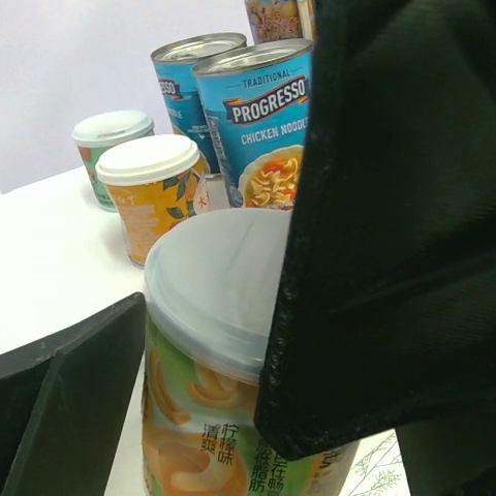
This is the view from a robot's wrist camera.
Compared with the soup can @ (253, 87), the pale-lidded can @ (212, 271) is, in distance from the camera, closer.
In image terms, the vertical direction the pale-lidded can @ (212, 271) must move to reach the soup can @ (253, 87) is up.
